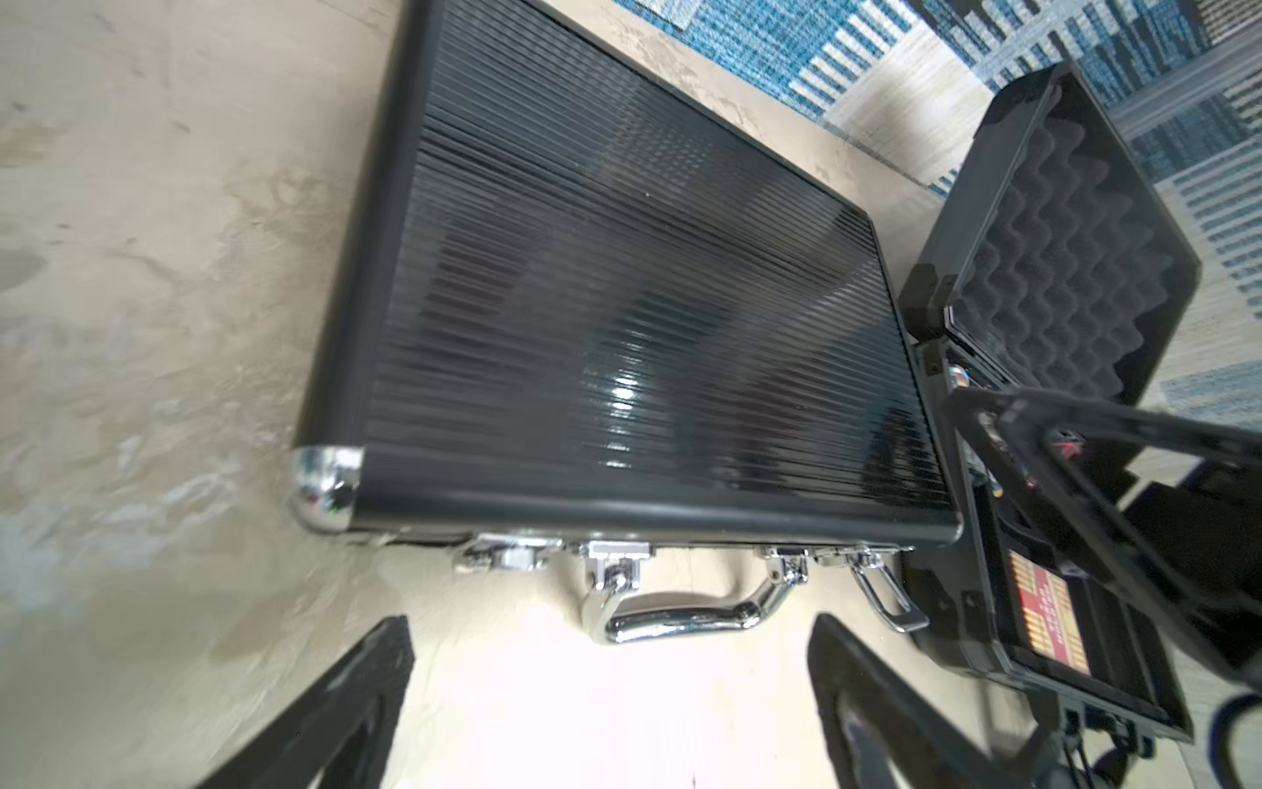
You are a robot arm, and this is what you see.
Does the chrome corner cap at (326, 467) measure wider than 3 cm across?
Answer:
No
Check which of the chrome handle at (611, 565) and the chrome corner cap at (326, 467) is farther from the camera.
Answer:
The chrome handle
